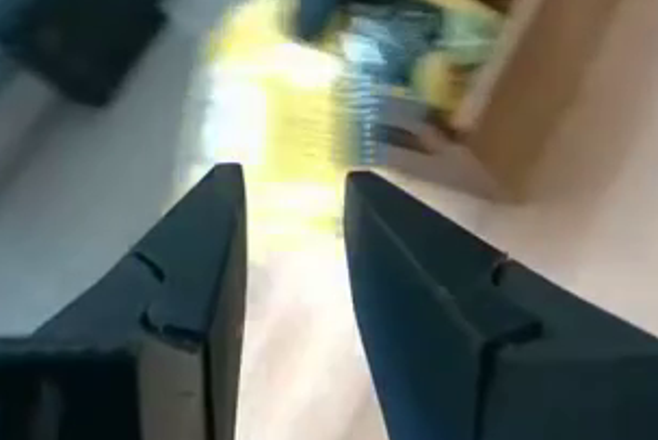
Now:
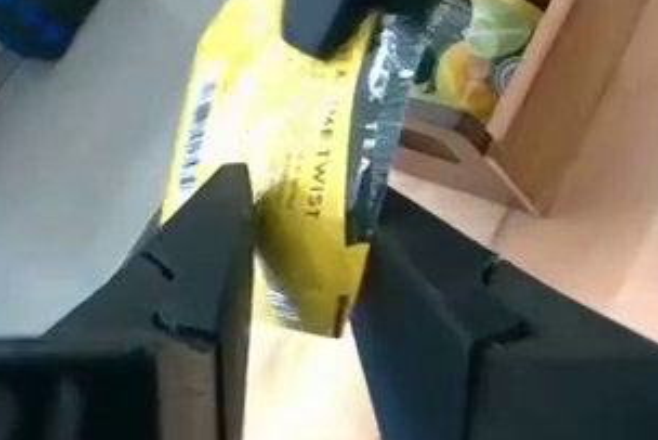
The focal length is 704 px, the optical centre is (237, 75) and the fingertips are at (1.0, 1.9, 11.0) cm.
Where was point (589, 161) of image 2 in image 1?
[557, 155]
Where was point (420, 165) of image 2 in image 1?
[409, 162]
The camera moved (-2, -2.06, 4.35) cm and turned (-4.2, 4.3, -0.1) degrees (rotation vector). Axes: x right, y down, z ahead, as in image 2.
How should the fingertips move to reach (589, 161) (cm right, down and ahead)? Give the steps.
Match in image 1: (557, 155)
Lens distortion: small
With the camera's turn undone = (557, 155) rotated by (4.2, -4.3, 0.1) degrees = (494, 102)
Shift in x = 494 − 589 = -95 px
Pixels from centre = 494 − 237 = 257 px
Depth = (focal length × move right − pixels from centre × move ahead) ÷ shift = (704 × (-2) − 257 × 4.35) ÷ (-95) = (-1408 − 1117.95) ÷ (-95) = -2525.95 ÷ (-95) = 26.6 cm
Right of the camera = (x − centre x) × depth ÷ focal length = (589 − 237) × 26.6 ÷ 704 = 13.3 cm
Down from the camera = (y − centre y) × depth ÷ focal length = (161 − 75) × 26.6 ÷ 704 = 3.2 cm
Offset = (right, down, depth) − fingertips = (13.3, 3.2, 26.6) − (1.0, 1.9, 11.0) = (12.3, 1.3, 15.6) cm
Between the fingers? no
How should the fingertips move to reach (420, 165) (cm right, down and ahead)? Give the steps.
Match in image 1: (409, 162)
Lens distortion: small
With the camera's turn undone = (409, 162) rotated by (4.2, -4.3, 0.1) degrees = (353, 109)
Shift in x = 353 − 420 = -67 px
Pixels from centre = 353 − 237 = 116 px
Depth = (focal length × move right − pixels from centre × move ahead) ÷ shift = (704 × (-2) − 116 × 4.35) ÷ (-67) = (-1408 − 504.6) ÷ (-67) = -1912.6 ÷ (-67) = 28.5 cm
Right of the camera = (x − centre x) × depth ÷ focal length = (420 − 237) × 28.5 ÷ 704 = 7.4 cm
Down from the camera = (y − centre y) × depth ÷ focal length = (165 − 75) × 28.5 ÷ 704 = 3.6 cm
Offset = (right, down, depth) − fingertips = (7.4, 3.6, 28.5) − (1.0, 1.9, 11.0) = (6.4, 1.7, 17.5) cm
Between the fingers? no
